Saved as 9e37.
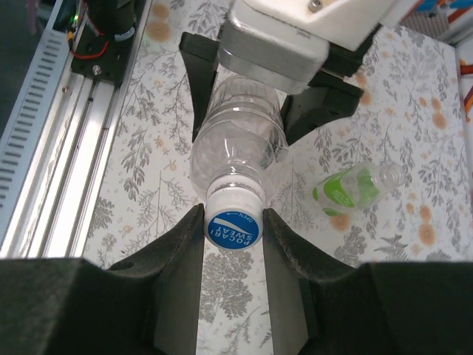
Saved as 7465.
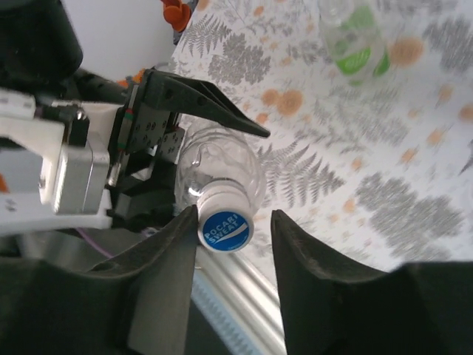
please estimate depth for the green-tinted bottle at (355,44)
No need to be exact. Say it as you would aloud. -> Three hundred twenty millimetres.
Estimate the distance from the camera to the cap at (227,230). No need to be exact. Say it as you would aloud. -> One hundred fifty millimetres.
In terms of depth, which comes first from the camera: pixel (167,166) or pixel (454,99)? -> Pixel (167,166).
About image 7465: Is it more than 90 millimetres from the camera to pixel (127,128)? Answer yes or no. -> Yes.
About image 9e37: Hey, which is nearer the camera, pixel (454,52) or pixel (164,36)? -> Pixel (164,36).
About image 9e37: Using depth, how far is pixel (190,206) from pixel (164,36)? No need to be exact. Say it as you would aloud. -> Two hundred eighty-six millimetres.
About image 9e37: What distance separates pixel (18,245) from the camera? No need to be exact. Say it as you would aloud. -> Three hundred forty-eight millimetres.
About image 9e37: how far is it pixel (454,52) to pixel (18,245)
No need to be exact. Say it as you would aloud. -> Nine hundred seventy-eight millimetres.
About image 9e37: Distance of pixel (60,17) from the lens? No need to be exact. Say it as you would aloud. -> Four hundred thirty-four millimetres.
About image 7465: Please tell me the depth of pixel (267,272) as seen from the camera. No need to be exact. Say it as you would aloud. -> Four hundred fifty-three millimetres.
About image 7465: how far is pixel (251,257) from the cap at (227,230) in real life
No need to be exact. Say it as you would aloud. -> Three hundred forty-two millimetres.
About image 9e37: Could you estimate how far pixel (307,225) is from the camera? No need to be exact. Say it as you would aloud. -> Four hundred seventy-four millimetres.
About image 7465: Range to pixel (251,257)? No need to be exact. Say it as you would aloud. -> Four hundred seventy-four millimetres.
